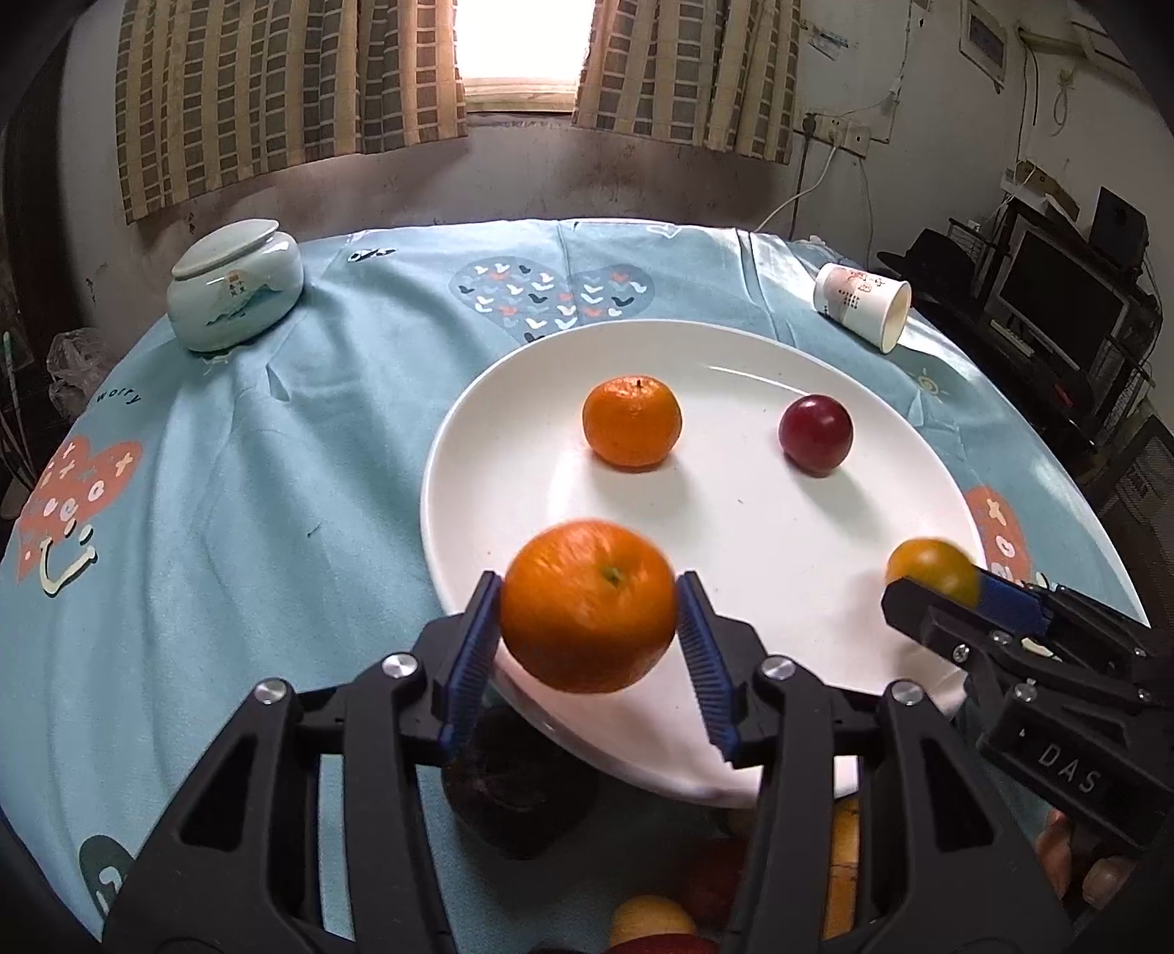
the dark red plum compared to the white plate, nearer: The white plate
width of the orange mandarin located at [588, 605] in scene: 42 millimeters
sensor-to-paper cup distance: 326 millimeters
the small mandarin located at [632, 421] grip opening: 44 millimeters
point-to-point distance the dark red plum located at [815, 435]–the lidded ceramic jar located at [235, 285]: 406 millimeters
